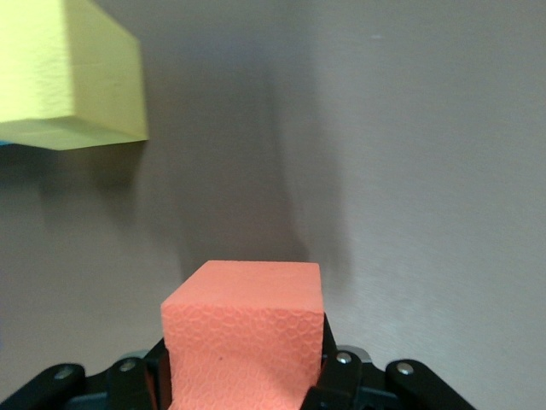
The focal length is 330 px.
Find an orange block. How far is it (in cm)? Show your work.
Location: (243, 320)
Endpoints: (164, 335), (322, 335)
Size in the image = 322 - 164 = 158 px
Physical size ≈ 5.7 cm
Depth = focal length × physical size / size in the image = 330 × 5.7 / 158 = 11.9 cm
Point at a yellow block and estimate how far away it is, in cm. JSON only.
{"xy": [72, 93], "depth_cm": 13.8}
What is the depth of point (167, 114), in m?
0.198
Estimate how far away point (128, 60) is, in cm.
18.4
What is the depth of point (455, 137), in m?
0.181
